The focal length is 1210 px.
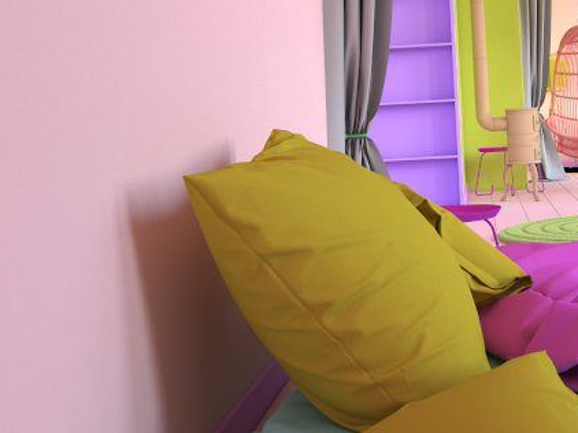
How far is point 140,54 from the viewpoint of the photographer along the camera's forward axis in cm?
250

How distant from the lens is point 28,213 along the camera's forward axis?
73.8 inches

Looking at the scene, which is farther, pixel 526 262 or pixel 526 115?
pixel 526 115

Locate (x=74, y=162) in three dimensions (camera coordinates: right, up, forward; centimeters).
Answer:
(-35, 9, 209)

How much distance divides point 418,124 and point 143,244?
26.2 ft

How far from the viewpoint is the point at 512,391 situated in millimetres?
2179

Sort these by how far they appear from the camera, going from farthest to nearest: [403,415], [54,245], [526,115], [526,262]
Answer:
[526,115]
[526,262]
[403,415]
[54,245]

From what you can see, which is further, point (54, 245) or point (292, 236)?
point (292, 236)

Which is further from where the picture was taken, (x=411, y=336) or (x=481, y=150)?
(x=481, y=150)

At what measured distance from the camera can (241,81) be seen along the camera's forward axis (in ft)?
11.6

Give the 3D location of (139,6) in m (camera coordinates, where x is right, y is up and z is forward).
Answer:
(-0.30, 0.43, 2.50)

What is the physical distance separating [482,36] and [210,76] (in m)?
7.85

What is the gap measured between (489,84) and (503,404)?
10.2 meters

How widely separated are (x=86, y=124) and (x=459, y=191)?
328 inches

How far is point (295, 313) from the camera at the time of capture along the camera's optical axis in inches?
94.3

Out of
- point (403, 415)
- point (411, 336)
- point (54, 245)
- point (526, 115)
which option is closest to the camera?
point (54, 245)

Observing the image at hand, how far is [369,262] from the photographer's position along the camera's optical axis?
95.6 inches

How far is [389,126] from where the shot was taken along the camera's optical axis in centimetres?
1032

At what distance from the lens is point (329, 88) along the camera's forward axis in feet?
17.9

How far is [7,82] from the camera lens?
181cm

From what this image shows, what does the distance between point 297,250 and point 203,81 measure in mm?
825

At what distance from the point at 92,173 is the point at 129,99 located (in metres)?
0.28

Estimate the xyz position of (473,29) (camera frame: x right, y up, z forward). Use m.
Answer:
(1.63, 1.66, 10.65)
